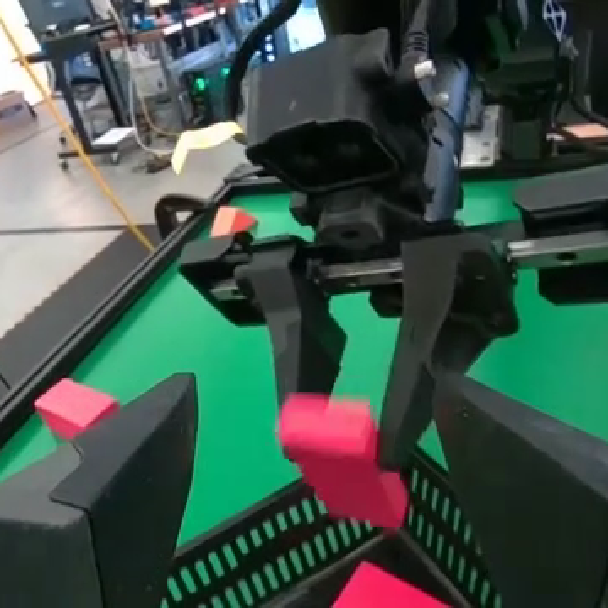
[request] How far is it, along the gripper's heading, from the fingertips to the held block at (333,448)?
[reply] 0.058 m
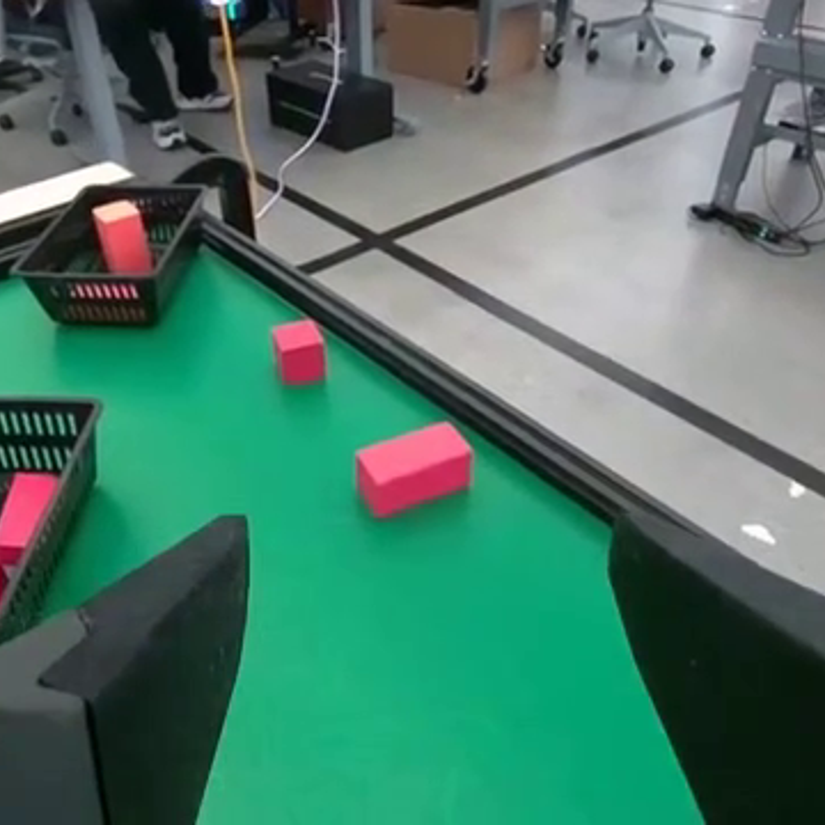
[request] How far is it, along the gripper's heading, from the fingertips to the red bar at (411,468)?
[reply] 0.277 m
